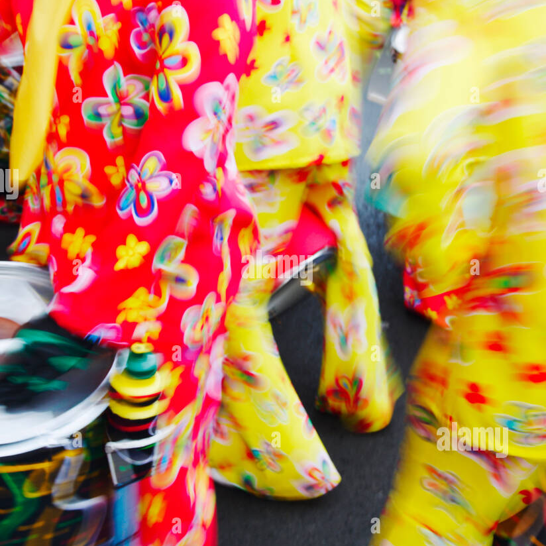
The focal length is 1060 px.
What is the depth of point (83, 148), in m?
1.488
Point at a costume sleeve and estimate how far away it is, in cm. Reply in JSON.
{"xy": [435, 163], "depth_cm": 138.8}
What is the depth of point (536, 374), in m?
1.428
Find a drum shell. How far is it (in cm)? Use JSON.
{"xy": [2, 500], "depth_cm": 134.3}
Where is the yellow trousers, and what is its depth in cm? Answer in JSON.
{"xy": [258, 371], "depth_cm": 223.4}
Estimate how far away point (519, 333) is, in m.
1.437
